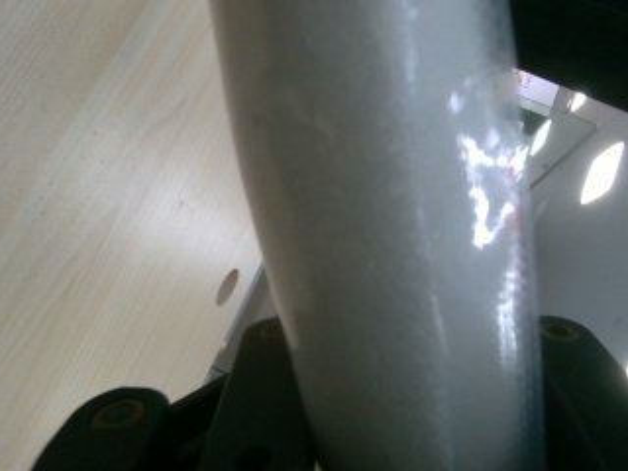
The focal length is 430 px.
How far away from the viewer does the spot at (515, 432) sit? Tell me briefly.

Estimated at 0.062 meters.

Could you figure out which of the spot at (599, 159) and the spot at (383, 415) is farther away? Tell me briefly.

I'd go with the spot at (599, 159).

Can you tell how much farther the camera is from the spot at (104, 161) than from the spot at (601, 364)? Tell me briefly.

0.190 meters farther.

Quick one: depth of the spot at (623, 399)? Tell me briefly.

Looks like 0.060 meters.

